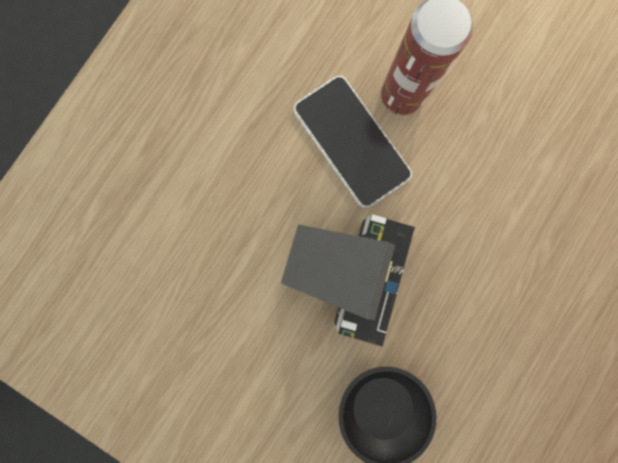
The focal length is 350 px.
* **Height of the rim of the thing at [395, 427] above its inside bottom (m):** 0.021 m
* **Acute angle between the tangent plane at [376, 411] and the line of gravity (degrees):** 90°
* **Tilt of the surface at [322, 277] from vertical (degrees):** 44°
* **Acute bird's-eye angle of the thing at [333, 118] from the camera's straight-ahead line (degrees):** 34°
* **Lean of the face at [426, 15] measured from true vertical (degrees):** 90°
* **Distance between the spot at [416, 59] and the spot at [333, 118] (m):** 0.125 m
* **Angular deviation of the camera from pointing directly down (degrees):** 4°
